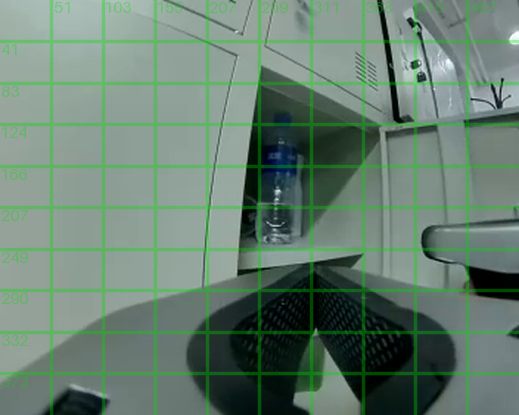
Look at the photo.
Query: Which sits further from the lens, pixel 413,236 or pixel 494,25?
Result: Pixel 494,25
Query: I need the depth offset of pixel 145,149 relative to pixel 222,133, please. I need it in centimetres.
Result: Approx. -2.9 centimetres
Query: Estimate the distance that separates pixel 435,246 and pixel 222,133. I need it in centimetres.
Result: Approx. 19.5 centimetres
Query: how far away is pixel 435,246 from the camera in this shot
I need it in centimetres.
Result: Approx. 12.1 centimetres
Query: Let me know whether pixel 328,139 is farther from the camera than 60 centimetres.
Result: No
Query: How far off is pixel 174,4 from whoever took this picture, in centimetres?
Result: Approx. 16.6 centimetres
